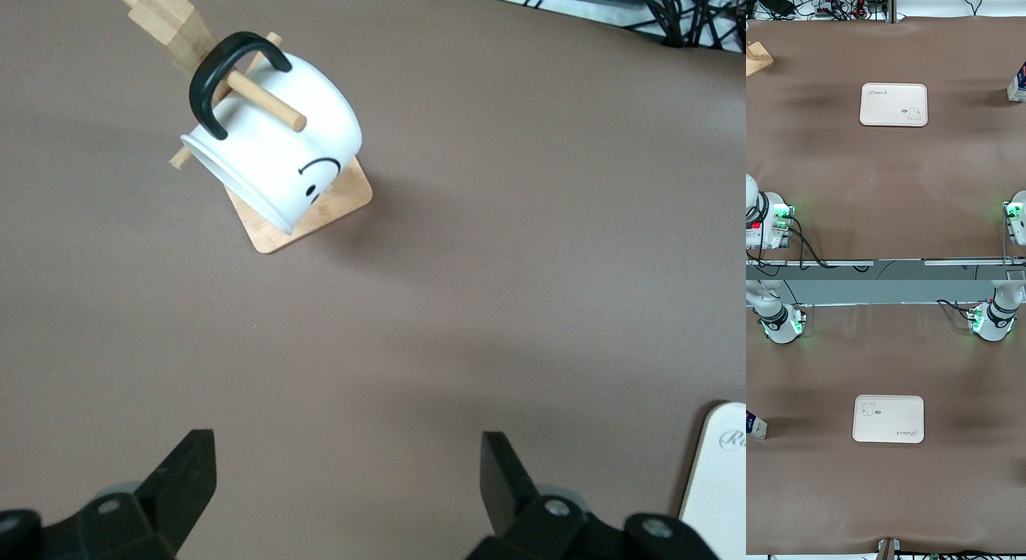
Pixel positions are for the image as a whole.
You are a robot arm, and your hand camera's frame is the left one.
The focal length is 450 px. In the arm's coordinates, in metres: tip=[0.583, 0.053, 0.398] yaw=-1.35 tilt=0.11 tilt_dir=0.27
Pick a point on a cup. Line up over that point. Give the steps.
Cup: at (280, 150)
Going straight down, the gripper lands at: (371, 341)
Offset right in the image ≈ -0.045 m
Offset up in the image ≈ 0.145 m
Image right, in the arm's axes = (cos(yaw), sin(yaw)) = (cos(-1.35), sin(-1.35)) = (0.219, -0.976)
Image up, in the arm's axes = (-sin(yaw), cos(yaw)) = (0.976, 0.219)
Move = offset right * image right + offset up * image up = -0.045 * (0.219, -0.976) + 0.145 * (0.976, 0.219) = (0.132, 0.076) m
Goal = tip + move = (0.583, 0.053) + (0.132, 0.076) = (0.715, 0.129) m
Length of the move = sqrt(0.132^2 + 0.076^2) = 0.152 m
Already lined up (within 0.02 m)? 0.152 >= 0.02, so no
